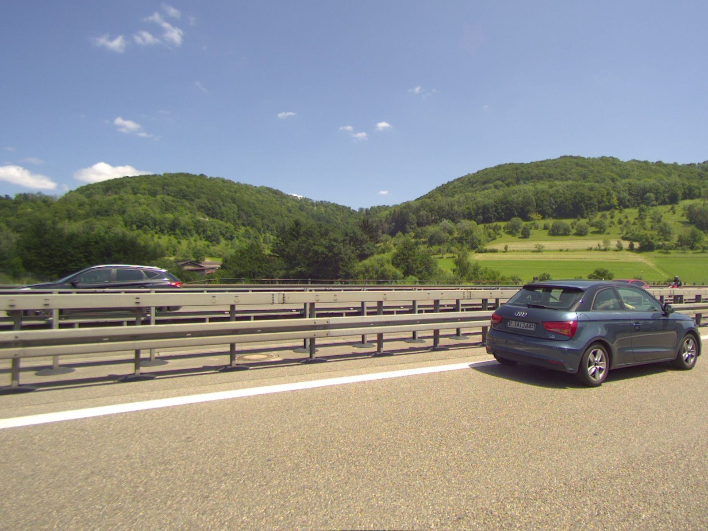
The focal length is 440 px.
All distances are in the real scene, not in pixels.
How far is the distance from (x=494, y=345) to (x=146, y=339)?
470cm

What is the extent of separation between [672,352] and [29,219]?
18.0 m

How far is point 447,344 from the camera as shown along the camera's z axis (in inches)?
349

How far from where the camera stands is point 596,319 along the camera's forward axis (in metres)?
5.70

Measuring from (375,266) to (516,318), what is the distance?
213ft

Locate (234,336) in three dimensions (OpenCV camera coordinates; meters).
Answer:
(-1.74, 1.01, 6.45)

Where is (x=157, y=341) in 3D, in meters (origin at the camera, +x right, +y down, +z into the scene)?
(-2.63, 0.98, 5.95)

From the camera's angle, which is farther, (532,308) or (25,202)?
(25,202)

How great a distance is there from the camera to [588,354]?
5.73m

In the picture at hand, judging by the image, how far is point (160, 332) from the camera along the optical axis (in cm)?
605

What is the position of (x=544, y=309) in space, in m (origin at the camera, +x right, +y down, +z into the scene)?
(2.54, 0.57, 5.71)

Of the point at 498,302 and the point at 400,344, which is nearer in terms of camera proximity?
the point at 498,302

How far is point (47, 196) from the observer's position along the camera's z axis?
609 inches

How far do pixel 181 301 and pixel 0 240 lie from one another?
12.1 meters

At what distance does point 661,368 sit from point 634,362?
390 mm

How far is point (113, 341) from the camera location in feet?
18.8

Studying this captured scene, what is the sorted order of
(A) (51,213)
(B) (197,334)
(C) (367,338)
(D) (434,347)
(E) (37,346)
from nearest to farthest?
1. (E) (37,346)
2. (B) (197,334)
3. (D) (434,347)
4. (C) (367,338)
5. (A) (51,213)

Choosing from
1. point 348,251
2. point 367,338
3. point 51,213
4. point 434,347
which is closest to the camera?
point 434,347

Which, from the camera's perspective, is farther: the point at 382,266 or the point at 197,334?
the point at 382,266

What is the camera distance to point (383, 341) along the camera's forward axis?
9249mm

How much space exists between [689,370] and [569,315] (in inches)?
102

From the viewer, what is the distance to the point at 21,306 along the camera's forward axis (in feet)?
18.1

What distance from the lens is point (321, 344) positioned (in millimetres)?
9065
